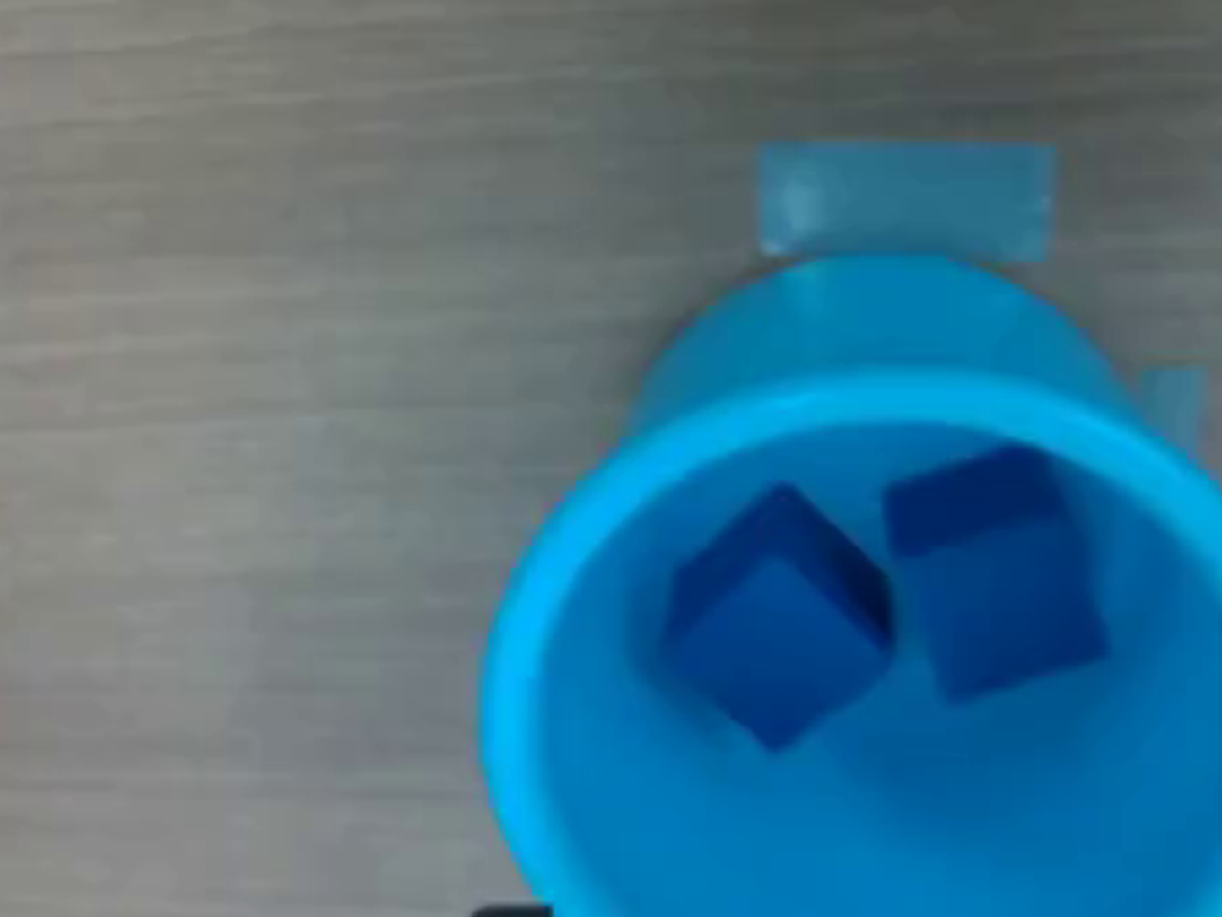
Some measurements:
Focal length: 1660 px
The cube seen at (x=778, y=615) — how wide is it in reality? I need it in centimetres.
3.3 cm

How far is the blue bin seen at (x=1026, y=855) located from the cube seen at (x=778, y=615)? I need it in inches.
1.9 in

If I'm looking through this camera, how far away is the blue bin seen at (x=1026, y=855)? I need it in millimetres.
238 mm

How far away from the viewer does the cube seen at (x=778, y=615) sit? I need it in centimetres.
25.2 cm

